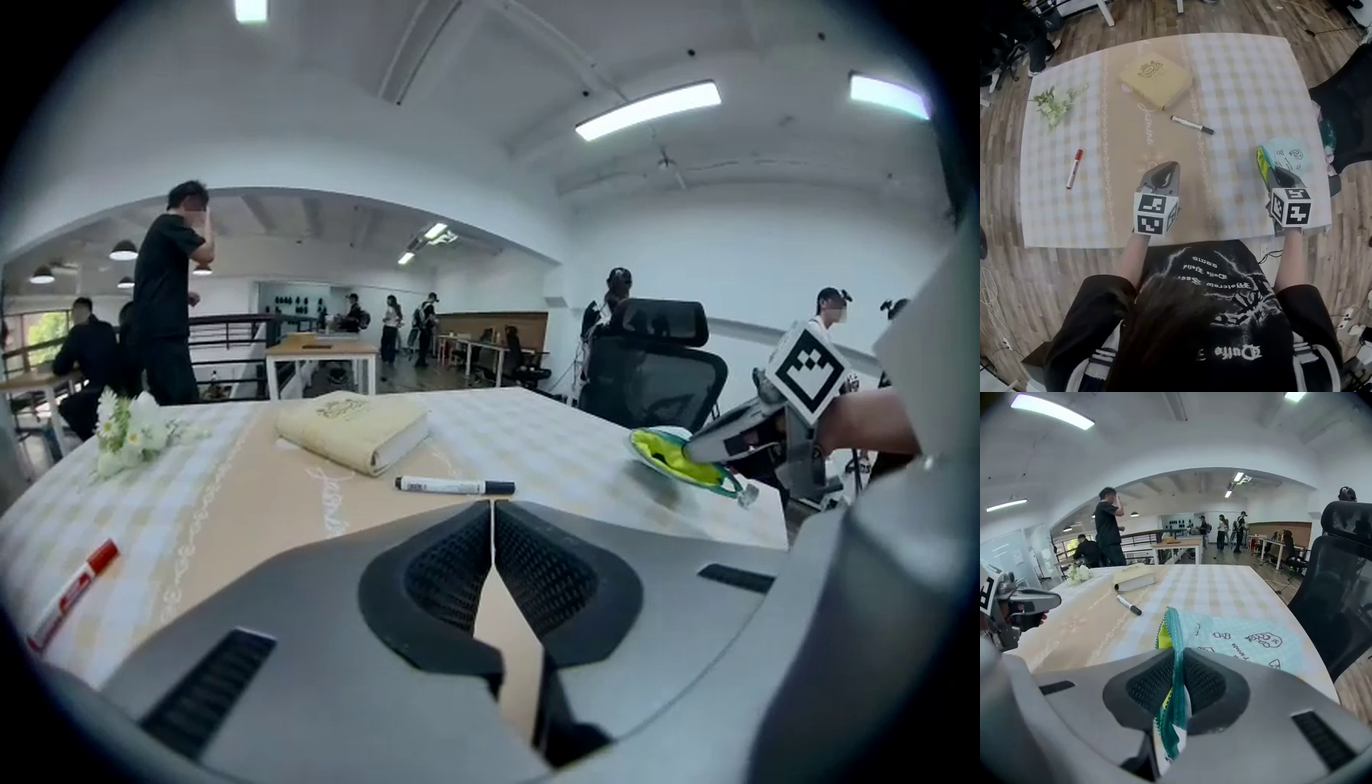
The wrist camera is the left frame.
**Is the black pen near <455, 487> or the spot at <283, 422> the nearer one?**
black pen near <455, 487>

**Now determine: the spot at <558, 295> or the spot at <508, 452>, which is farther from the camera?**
spot at <558, 295>

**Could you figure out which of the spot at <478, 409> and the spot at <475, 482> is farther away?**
spot at <478, 409>

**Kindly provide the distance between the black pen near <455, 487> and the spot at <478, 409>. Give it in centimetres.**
29.9

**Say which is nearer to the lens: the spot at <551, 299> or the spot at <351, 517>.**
spot at <351, 517>

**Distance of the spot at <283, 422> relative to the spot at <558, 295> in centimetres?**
420.0

